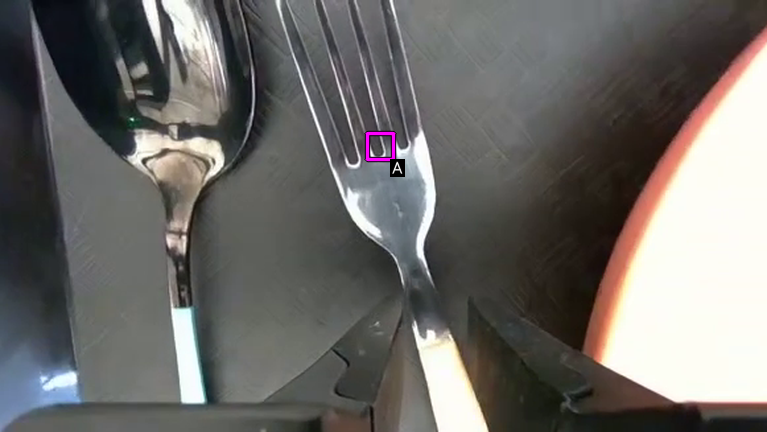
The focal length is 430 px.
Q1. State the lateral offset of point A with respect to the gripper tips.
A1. For point A: 1.3 centimeters to the left.

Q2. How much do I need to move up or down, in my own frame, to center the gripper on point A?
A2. Roughly 4.1 centimeters up.

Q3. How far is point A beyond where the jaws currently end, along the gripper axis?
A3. That'd be 1.1 centimeters.

